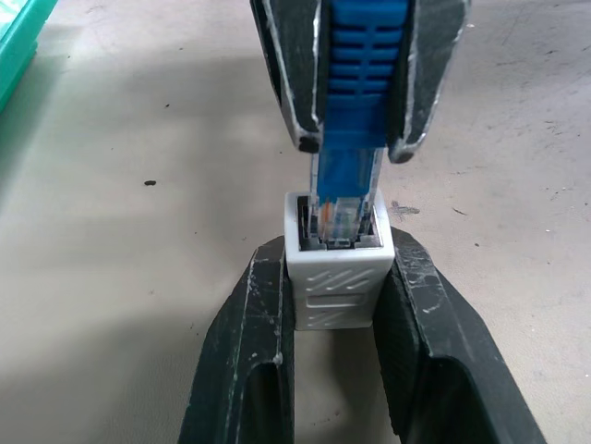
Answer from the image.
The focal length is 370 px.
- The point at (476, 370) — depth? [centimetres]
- 5.6 cm.
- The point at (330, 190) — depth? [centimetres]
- 6.6 cm.
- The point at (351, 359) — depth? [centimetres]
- 8.8 cm.
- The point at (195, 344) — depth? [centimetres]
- 9.0 cm.
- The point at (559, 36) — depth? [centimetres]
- 16.3 cm.
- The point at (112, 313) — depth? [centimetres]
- 9.5 cm.
